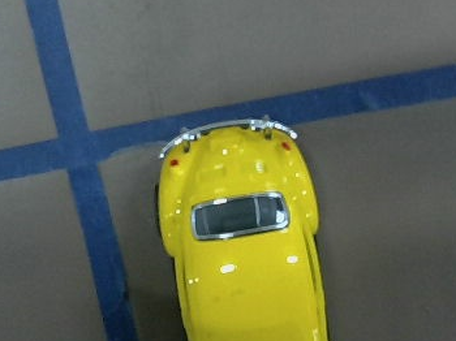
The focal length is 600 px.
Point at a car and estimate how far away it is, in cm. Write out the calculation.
Location: (235, 190)
Edges: (179, 301), (321, 280)
Apparent span = √((321 - 179)² + (301 - 280)²) = 144 px
Actual span ≈ 4.1 cm
Distance from the camera = focal length · actual span / apparent span = 600 · 4.1 / 144 = 17.1 cm
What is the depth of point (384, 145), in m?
0.19
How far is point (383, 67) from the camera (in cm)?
19.0
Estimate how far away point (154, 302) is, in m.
0.20
